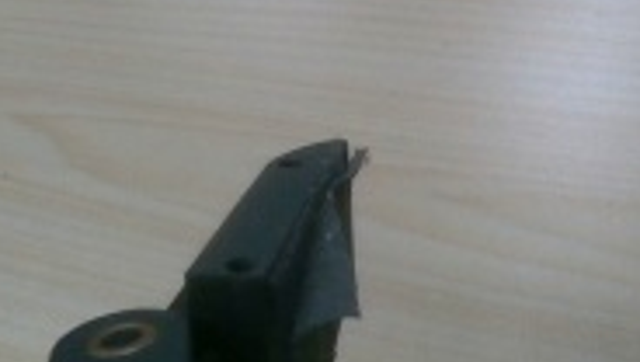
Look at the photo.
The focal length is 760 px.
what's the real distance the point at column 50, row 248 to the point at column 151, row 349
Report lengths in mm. approximately 147 mm
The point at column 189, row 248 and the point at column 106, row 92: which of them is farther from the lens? the point at column 106, row 92
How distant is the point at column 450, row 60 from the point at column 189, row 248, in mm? approximately 100 mm
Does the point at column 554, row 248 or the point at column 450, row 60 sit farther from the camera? the point at column 450, row 60
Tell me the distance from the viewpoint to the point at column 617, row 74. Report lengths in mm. approximately 217 mm
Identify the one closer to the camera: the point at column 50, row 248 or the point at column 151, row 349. the point at column 151, row 349
